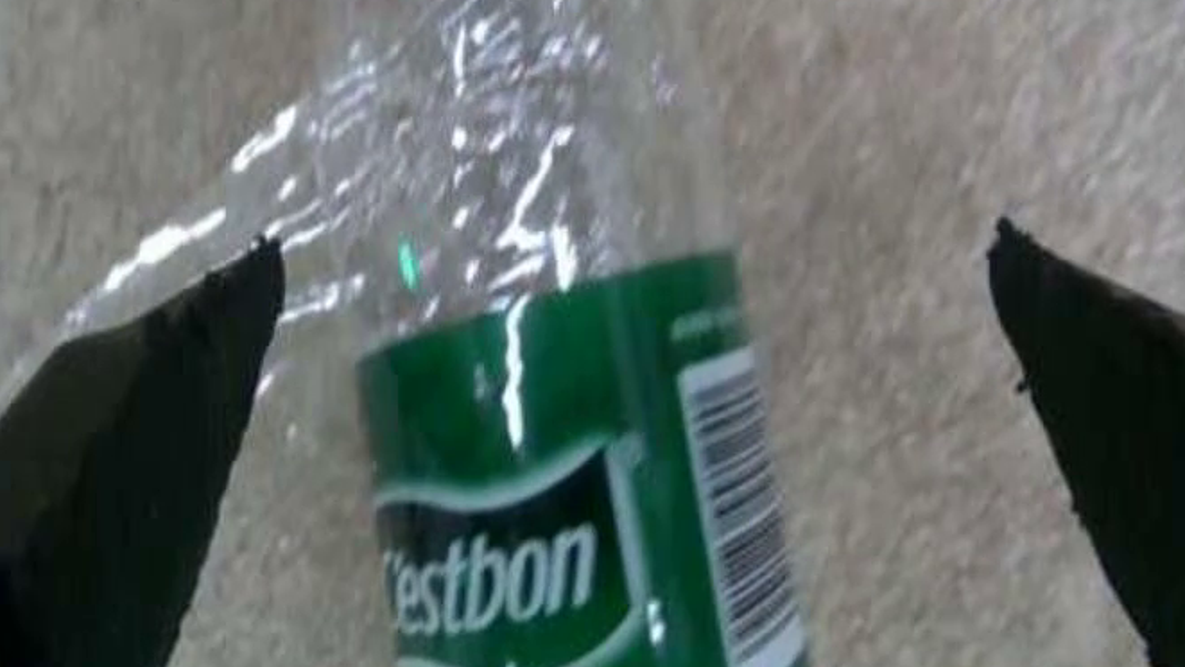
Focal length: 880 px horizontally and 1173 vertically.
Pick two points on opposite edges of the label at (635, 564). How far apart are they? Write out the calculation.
Actual size ≈ 5.2 cm
Opposite edges: (389, 608), (783, 538)
Apparent size = √((783 − 389)² + (608 − 538)²) = 400 px
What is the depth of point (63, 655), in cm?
7.4
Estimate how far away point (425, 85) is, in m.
0.113
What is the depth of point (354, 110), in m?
0.118
